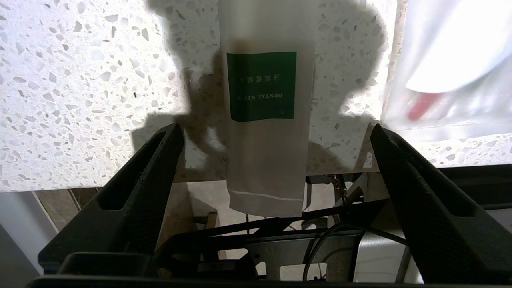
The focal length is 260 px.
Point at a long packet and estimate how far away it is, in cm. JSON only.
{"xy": [263, 120], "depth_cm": 11.5}
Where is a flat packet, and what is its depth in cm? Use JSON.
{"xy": [452, 68], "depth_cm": 10.9}
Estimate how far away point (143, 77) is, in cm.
11.6
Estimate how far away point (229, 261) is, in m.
0.283
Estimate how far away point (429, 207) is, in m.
0.092
